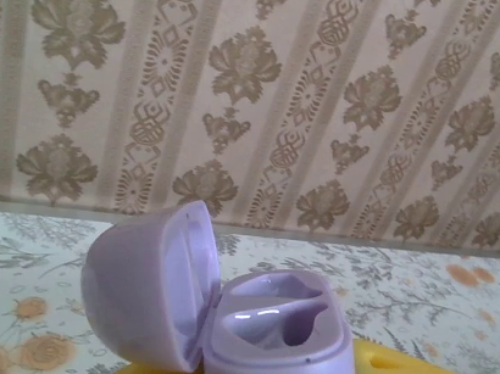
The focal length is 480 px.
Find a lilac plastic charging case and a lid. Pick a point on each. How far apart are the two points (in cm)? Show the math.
Lilac plastic charging case: at (272, 335), depth ≈ 7.4 cm
Lid: at (150, 277), depth ≈ 6.6 cm
Gap in the image plane ≈ 2.0 cm
Depth gap = 7.4 − 6.6 = 0.8 cm
Total distance = √(gap in the image plane² + depth gap²) = √(2.0² + 0.8²) = 2.2 cm
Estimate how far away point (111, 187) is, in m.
0.46
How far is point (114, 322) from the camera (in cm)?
6.8
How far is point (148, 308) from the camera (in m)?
0.07
